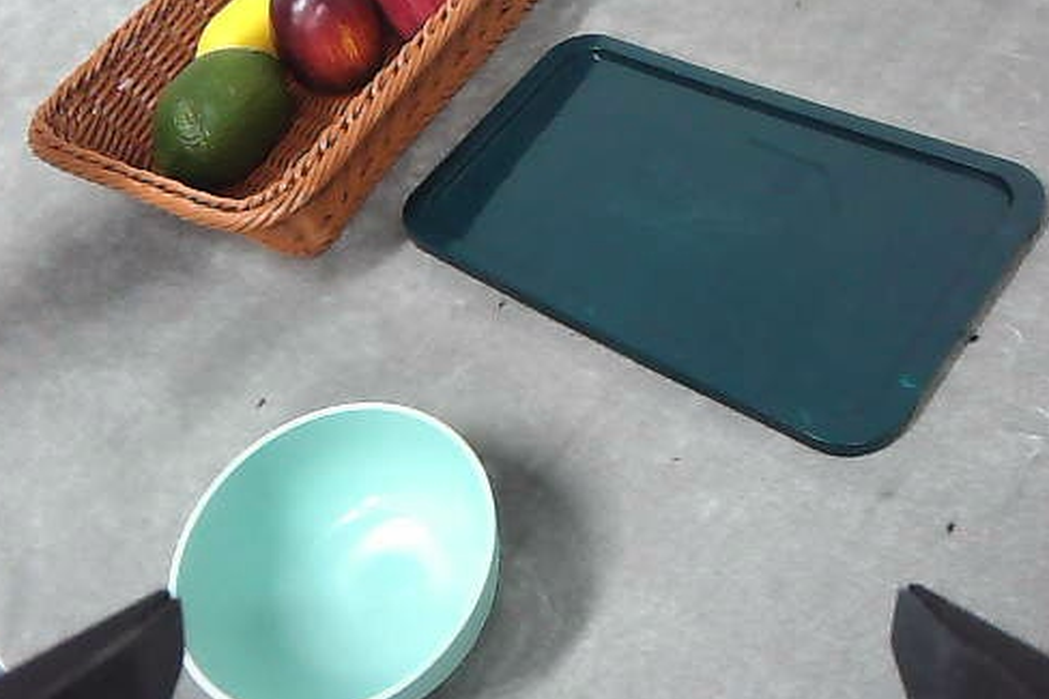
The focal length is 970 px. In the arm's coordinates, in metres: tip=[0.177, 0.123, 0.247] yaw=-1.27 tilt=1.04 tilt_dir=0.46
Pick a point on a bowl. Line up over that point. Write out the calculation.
Bowl: pixel (336, 555)
Spot straight below the gripper: below the picture
Gap right in the picture ≈ -0.141 m
Gap up in the picture ≈ 0.133 m
Picture right, in the arm's axes = (cos(yaw), sin(yaw)) = (cos(-1.27), sin(-1.27)) = (0.296, -0.955)
Picture up, in the arm's axes = (-sin(yaw), cos(yaw)) = (0.955, 0.296)
Move = gap right · picture right + gap up · picture up = -0.141 · (0.296, -0.955) + 0.133 · (0.955, 0.296) = (0.085, 0.174) m
New position = tip + move = (0.177, 0.123) + (0.085, 0.174) = (0.262, 0.297) m
Distance to move = √(0.085² + 0.174²) = 0.194 m
Lined up already (within 0.02 m)? 0.194 ≥ 0.02, so no
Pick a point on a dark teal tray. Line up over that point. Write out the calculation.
Dark teal tray: pixel (789, 254)
Spot straight below the gripper: below the picture
Gap right in the picture ≈ 0.059 m
Gap up in the picture ≈ 0.257 m
Picture right, in the arm's axes = (cos(yaw), sin(yaw)) = (cos(-1.27), sin(-1.27)) = (0.296, -0.955)
Picture up, in the arm's axes = (-sin(yaw), cos(yaw)) = (0.955, 0.296)
Move = gap right · picture right + gap up · picture up = 0.059 · (0.296, -0.955) + 0.257 · (0.955, 0.296) = (0.263, 0.020) m
New position = tip + move = (0.177, 0.123) + (0.263, 0.020) = (0.440, 0.143) m
Distance to move = √(0.263² + 0.020²) = 0.264 m
Lined up already (within 0.02 m)? 0.264 ≥ 0.02, so no
